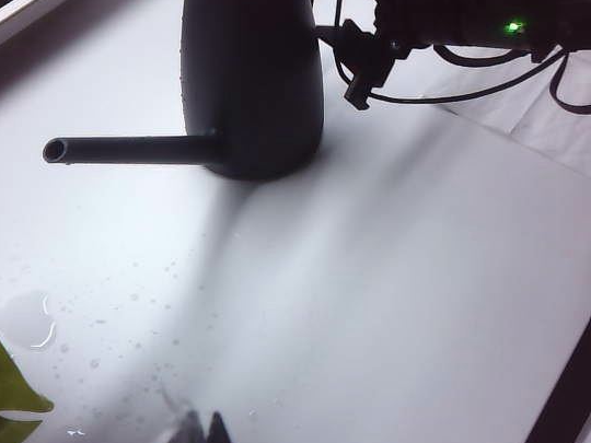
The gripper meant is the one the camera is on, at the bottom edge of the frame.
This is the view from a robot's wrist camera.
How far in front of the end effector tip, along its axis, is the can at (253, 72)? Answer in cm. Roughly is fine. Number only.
33

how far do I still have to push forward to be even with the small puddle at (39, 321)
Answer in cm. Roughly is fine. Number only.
26

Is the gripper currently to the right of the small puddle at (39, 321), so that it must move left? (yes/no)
Yes

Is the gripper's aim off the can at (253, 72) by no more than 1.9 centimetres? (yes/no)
Yes

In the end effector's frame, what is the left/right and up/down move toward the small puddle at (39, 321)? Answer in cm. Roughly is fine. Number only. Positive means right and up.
(-17, -19)

